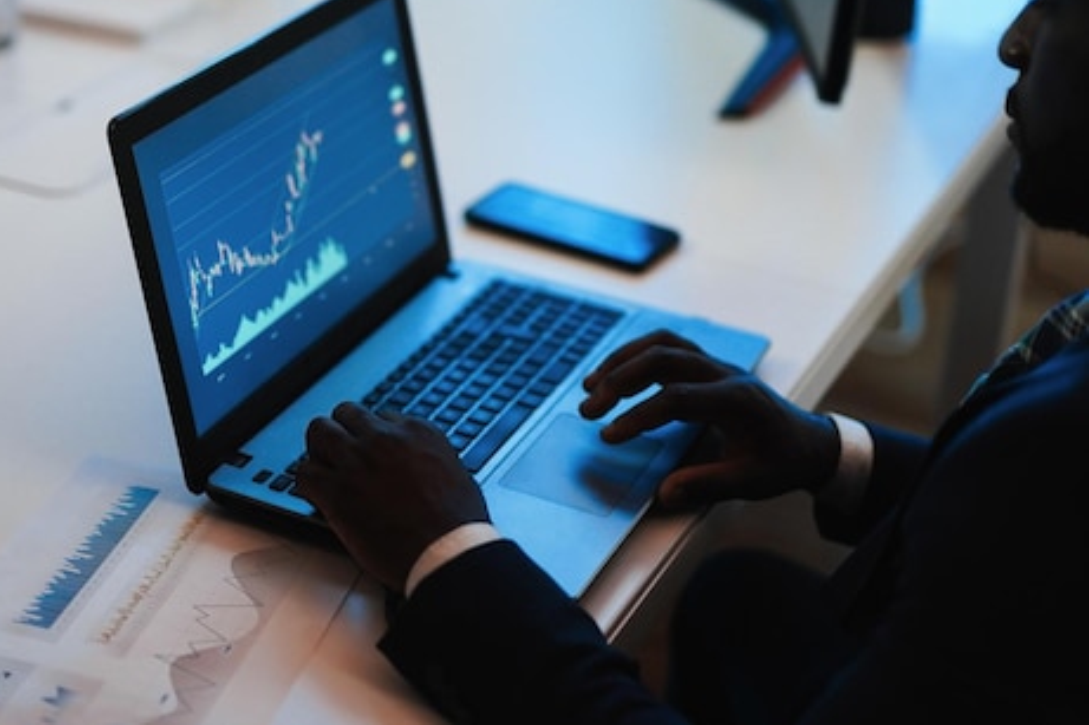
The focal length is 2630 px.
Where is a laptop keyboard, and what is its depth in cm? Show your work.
Position in the image: (485, 367)
Edges: (268, 485), (598, 305)
Span in the image = √((598 − 268)² + (485 − 305)²) = 376 px
Physical span ≈ 21.3 cm
Depth = focal length × physical span ÷ span in the image = 2630 × 21.3 ÷ 376 = 149.0 cm
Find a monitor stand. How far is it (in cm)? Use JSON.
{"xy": [759, 12], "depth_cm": 204.7}
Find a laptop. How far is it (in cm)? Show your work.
Position in the image: (364, 291)
Edges: (152, 98), (624, 532)
Span in the image = √((624 − 152)² + (532 − 98)²) = 641 px
Physical span ≈ 35.2 cm
Depth = focal length × physical span ÷ span in the image = 2630 × 35.2 ÷ 641 = 144.4 cm
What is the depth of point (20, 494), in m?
1.398
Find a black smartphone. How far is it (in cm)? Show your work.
Position in the image: (572, 225)
Edges: (468, 206), (672, 249)
Span in the image = √((672 − 468)² + (249 − 206)²) = 208 px
Physical span ≈ 13.2 cm
Depth = focal length × physical span ÷ span in the image = 2630 × 13.2 ÷ 208 = 166.9 cm
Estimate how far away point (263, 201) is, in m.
1.430
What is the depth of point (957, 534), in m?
1.184
